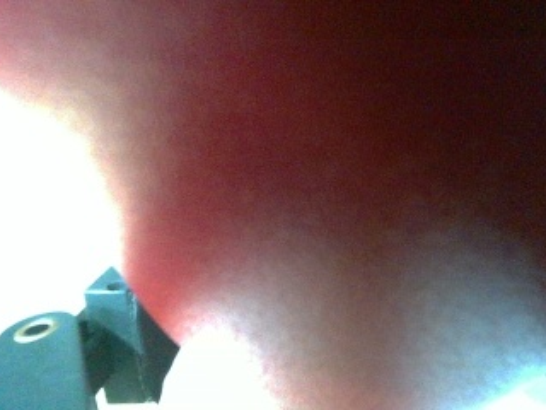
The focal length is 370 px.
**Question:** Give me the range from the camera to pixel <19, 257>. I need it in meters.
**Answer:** 0.187 m

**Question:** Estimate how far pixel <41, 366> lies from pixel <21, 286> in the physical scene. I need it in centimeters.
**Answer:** 13.7 cm

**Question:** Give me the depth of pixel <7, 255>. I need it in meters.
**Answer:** 0.188 m

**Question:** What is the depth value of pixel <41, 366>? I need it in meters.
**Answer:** 0.061 m

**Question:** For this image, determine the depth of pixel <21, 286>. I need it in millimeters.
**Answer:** 176 mm

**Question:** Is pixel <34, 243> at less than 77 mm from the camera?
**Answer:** No

